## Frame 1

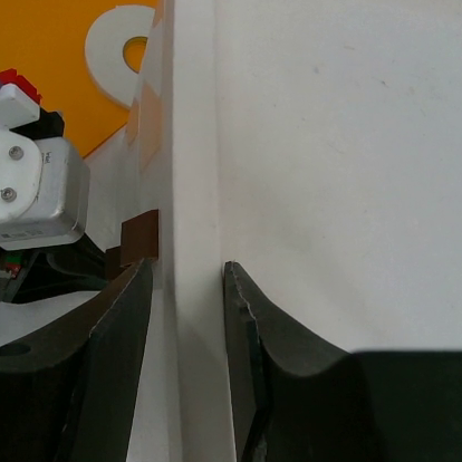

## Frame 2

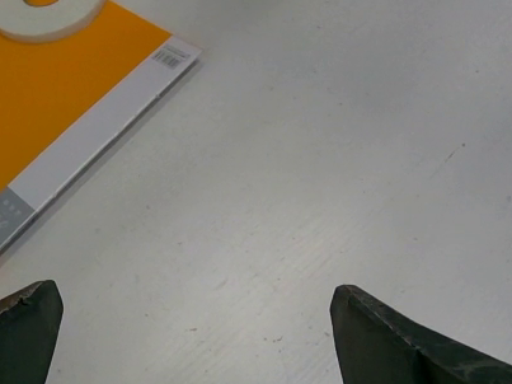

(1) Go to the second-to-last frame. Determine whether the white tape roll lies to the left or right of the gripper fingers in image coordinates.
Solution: left
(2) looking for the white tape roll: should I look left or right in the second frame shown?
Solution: left
